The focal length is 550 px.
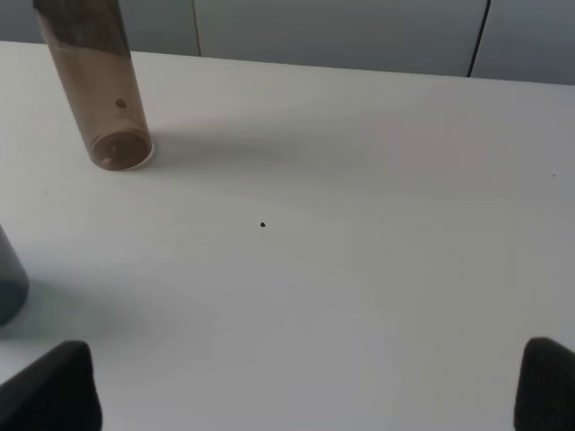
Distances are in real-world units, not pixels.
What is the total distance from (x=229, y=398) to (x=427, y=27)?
583 millimetres

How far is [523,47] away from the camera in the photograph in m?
0.74

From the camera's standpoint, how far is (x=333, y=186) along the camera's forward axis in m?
0.51

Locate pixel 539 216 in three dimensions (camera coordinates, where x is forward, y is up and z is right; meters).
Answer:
(0.489, 0.000, 0.221)

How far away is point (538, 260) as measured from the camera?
45.5cm

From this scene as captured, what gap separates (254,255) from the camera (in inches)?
17.67

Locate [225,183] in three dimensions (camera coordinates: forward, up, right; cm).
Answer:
(51.1, 3.1, -6.0)

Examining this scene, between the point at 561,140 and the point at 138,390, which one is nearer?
the point at 138,390

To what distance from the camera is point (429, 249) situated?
0.46m

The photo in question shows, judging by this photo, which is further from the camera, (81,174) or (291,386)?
(81,174)

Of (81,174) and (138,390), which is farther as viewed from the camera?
(81,174)

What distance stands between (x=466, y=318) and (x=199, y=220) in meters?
0.23

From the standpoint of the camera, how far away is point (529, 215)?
1.606ft

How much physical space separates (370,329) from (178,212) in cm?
19.7

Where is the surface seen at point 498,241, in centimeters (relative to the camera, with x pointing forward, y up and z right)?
(46.8, -2.1, 17.7)

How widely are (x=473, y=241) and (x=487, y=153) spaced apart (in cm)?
12.3

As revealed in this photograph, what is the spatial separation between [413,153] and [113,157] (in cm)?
29.0

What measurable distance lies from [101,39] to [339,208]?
23.9cm

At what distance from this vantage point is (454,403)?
14.37 inches

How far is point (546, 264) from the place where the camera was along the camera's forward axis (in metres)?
0.45

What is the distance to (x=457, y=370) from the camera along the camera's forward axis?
383mm
